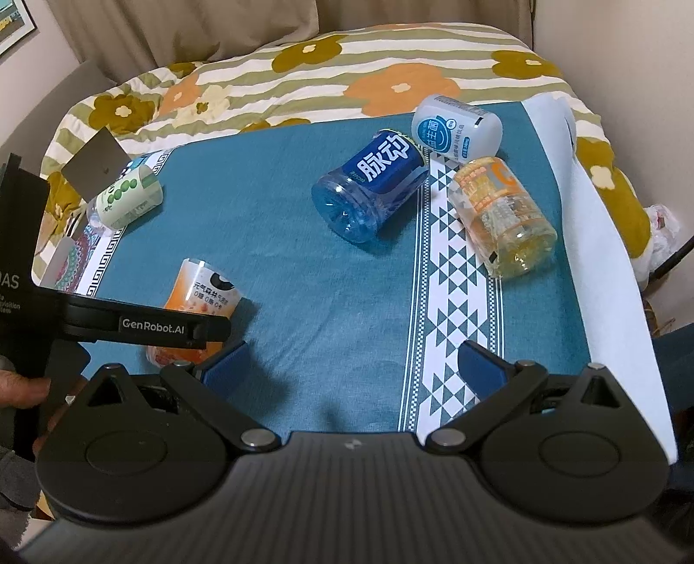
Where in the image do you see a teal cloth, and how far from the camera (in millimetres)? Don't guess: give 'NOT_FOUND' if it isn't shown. <282, 243>, 299 millimetres
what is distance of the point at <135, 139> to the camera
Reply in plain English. That's 950 millimetres.
